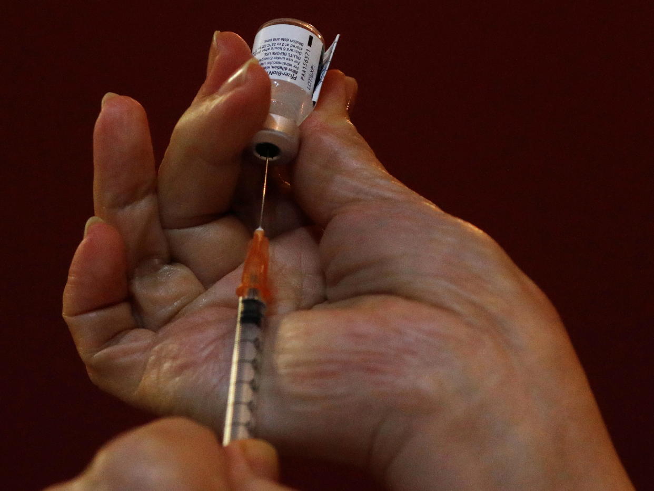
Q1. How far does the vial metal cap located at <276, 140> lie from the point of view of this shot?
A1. 20.9 cm

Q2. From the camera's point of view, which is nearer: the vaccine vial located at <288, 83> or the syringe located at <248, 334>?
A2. the syringe

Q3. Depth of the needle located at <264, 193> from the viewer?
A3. 21.2 cm

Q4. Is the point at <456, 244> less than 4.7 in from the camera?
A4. no

